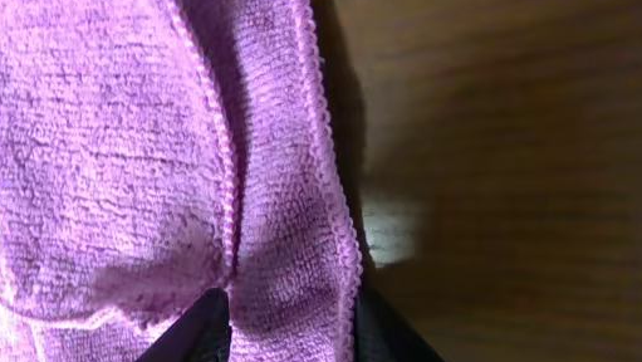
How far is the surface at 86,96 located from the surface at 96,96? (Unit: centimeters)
0.4 centimeters

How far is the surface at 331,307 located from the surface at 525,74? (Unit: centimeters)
6.4 centimeters

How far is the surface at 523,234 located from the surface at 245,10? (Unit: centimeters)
7.9 centimeters

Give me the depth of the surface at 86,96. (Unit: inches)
4.4 inches

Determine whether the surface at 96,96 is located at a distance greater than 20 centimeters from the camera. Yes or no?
no

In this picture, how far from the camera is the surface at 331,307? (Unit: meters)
0.096 meters

